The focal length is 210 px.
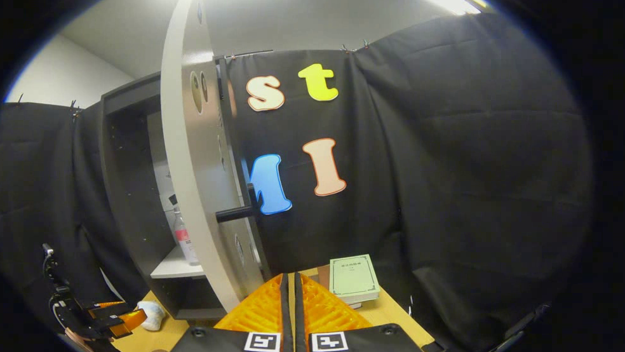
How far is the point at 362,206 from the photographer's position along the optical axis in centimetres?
105.3

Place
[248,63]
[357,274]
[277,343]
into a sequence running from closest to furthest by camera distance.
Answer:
[277,343] < [357,274] < [248,63]

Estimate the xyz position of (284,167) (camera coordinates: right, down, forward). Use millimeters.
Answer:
(-130, -47, 960)

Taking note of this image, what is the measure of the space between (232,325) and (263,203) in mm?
856

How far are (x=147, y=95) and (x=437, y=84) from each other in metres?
1.110

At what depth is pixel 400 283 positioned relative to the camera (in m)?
0.945

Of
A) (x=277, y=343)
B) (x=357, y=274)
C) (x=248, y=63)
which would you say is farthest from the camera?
(x=248, y=63)

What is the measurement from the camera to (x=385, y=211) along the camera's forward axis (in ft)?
3.324

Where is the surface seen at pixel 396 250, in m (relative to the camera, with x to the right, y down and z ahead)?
(0.464, 0.440, 0.964)

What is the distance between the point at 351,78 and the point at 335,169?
65.9cm

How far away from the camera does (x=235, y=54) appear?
927 millimetres

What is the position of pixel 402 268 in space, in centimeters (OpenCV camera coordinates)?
(51.2, 55.7, 93.8)

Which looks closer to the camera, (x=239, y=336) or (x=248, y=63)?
(x=239, y=336)

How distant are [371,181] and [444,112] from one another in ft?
1.830

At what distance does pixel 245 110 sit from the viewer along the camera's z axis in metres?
0.888

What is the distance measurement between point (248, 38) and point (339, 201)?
125.0cm

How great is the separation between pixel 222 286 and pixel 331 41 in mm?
1544

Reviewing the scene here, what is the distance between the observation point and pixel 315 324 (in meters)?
0.066

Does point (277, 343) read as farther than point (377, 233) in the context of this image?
No

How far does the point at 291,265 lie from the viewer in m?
0.965

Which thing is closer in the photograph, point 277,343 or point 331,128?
point 277,343

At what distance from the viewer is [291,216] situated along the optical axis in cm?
96.1

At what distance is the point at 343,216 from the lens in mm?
1049
